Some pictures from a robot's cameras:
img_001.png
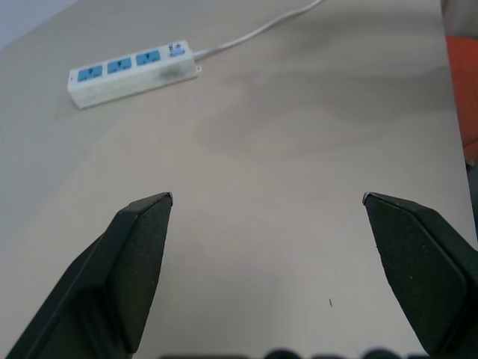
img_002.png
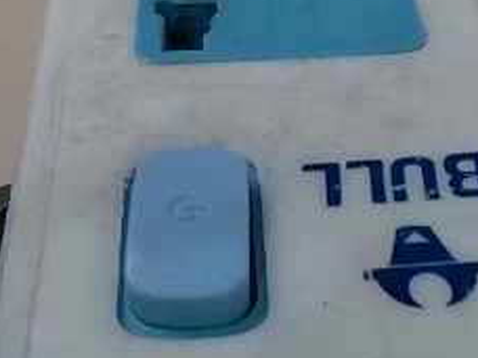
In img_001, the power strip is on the left.
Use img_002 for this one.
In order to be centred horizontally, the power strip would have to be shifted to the left.
